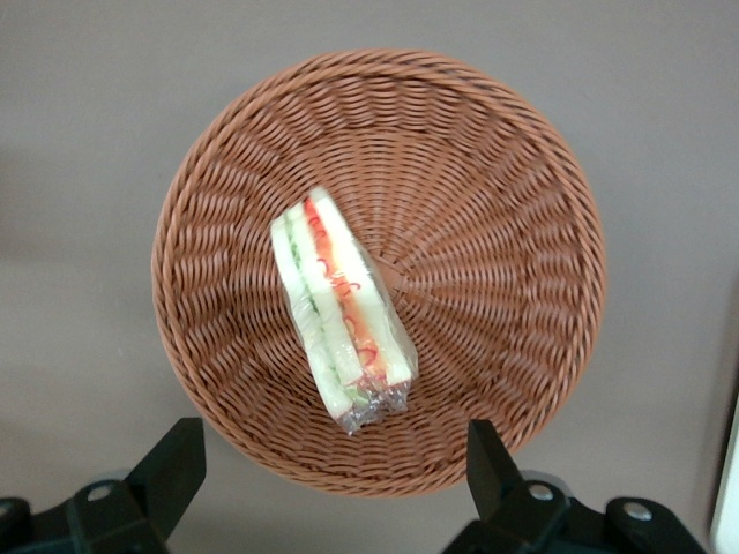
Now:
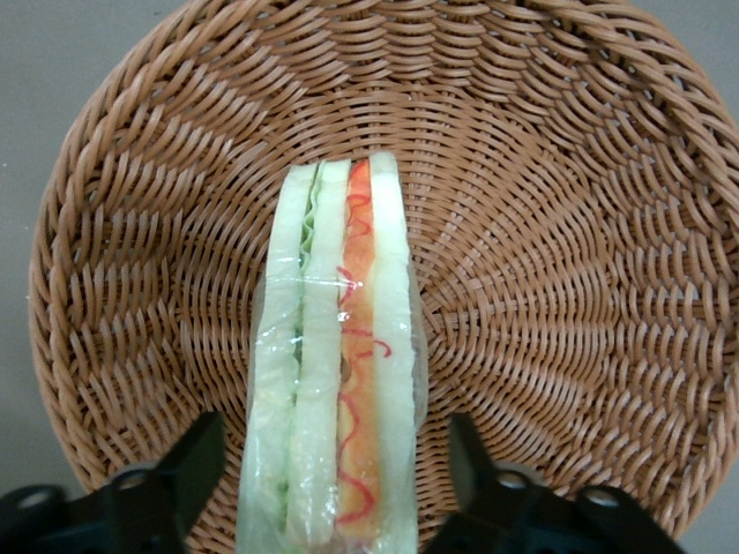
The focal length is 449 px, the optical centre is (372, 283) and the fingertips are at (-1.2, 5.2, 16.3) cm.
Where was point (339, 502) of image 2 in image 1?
[361, 360]
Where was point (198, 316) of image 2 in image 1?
[262, 335]
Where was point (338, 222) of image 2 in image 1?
[308, 236]
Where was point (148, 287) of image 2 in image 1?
[226, 331]
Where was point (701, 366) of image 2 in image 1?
[571, 274]
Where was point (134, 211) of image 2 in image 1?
[200, 290]
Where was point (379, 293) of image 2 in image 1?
[342, 261]
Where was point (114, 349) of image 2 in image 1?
[225, 372]
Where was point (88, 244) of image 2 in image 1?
[186, 317]
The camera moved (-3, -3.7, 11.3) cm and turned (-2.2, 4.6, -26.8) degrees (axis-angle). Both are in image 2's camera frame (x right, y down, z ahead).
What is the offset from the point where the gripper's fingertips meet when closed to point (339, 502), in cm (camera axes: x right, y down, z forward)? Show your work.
Same point in image 1: (361, 360)
Lens distortion: small
Corrected for the turn = (361, 360) rotated by (2.2, -4.6, 26.8) degrees = (296, 322)
Parallax in y = 322 − 502 = -180 px
Pixels from centre = 322 − 283 = 39 px
Depth = (focal length × move down − pixels from centre × move ahead) ÷ parallax = (449 × (-3.7) − 39 × 11.3) ÷ (-180) = (-1661.3 − 440.7) ÷ (-180) = -2102 ÷ (-180) = 11.7 cm
Right of the camera = (x − centre x) × depth ÷ focal length = (339 − 372) × 11.7 ÷ 449 = -0.9 cm
Down from the camera = (y − centre y) × depth ÷ focal length = (502 − 283) × 11.7 ÷ 449 = 5.7 cm
Offset = (right, down, depth) − fingertips = (-0.9, 5.7, 11.7) − (-1.2, 5.2, 16.3) = (0.3, 0.5, -4.6) cm
If I closed now, would that point be between the fingertips? maybe
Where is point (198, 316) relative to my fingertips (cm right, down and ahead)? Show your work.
Same point in image 1: (262, 335)
Lens distortion: small
Corrected for the turn = (262, 335) rotated by (2.2, -4.6, 26.8) degrees = (216, 254)
Parallax in y = 254 − 316 = -62 px
Pixels from centre = 254 − 283 = -29 px
Depth = (focal length × move down − pixels from centre × move ahead) ÷ parallax = (449 × (-3.7) − (-29) × 11.3) ÷ (-62) = (-1661.3 − (-327.7)) ÷ (-62) = -1333.6 ÷ (-62) = 21.5 cm
Right of the camera = (x − centre x) × depth ÷ focal length = (198 − 372) × 21.5 ÷ 449 = -8.3 cm
Down from the camera = (y − centre y) × depth ÷ focal length = (316 − 283) × 21.5 ÷ 449 = 1.6 cm
Offset = (right, down, depth) − fingertips = (-8.3, 1.6, 21.5) − (-1.2, 5.2, 16.3) = (-7.1, -3.6, 5.2) cm
If I closed now, would that point be between the fingertips? no
